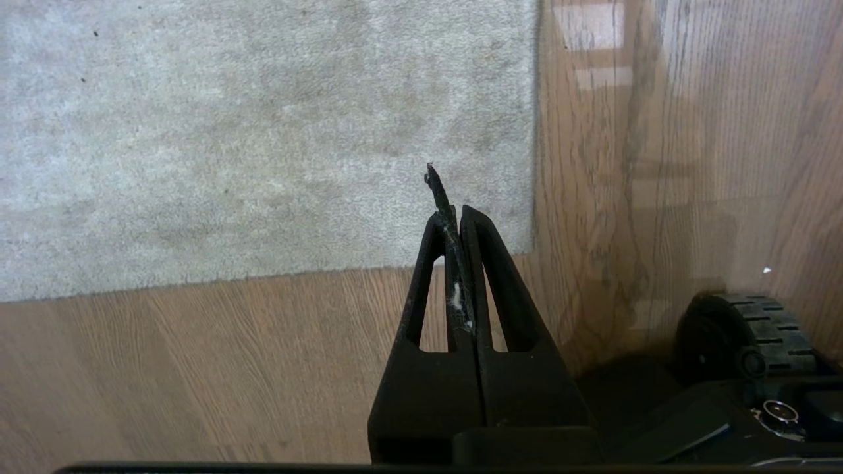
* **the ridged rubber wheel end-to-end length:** 135 millimetres.
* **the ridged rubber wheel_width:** 79 millimetres.
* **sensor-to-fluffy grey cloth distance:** 445 millimetres.
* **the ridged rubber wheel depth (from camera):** 440 millimetres.
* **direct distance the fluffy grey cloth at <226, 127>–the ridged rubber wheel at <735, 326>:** 570 millimetres.
